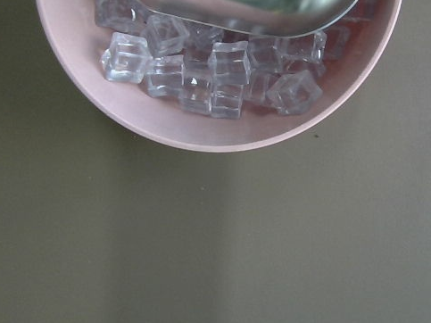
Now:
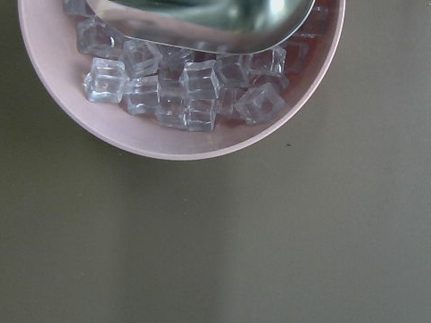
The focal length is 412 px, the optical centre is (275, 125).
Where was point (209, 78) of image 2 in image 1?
[241, 61]
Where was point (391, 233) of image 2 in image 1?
[420, 236]
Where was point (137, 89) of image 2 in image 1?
[159, 69]
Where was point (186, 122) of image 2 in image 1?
[211, 108]
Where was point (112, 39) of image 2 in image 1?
[134, 12]
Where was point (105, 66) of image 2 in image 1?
[126, 42]
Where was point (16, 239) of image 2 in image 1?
[21, 221]
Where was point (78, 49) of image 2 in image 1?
[95, 21]
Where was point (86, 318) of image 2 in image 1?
[92, 307]
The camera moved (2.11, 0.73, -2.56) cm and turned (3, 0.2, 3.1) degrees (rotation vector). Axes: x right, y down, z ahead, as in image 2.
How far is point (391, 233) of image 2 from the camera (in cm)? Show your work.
Match in image 1: (420, 236)
Lens distortion: small
Without the rotation = (420, 236) rotated by (-3, -0.2, -3.1) degrees = (427, 251)
Parallax in x = 427 - 391 = 36 px
Pixels from centre = 427 - 275 = 152 px
Depth = (focal length × move right - pixels from centre × move ahead) / parallax = (412 × 2.11 - 152 × (-2.56)) / 36 = (869.32 - (-389.12)) / 36 = 1258.44 / 36 = 35.0 cm
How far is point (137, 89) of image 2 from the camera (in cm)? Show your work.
Match in image 1: (159, 69)
Lens distortion: small
Without the rotation = (159, 69) rotated by (-3, -0.2, -3.1) degrees = (156, 97)
Parallax in x = 156 - 137 = 19 px
Pixels from centre = 156 - 275 = -119 px
Depth = (focal length × move right - pixels from centre × move ahead) / parallax = (412 × 2.11 - (-119) × (-2.56)) / 19 = (869.32 - 304.64) / 19 = 564.68 / 19 = 29.7 cm
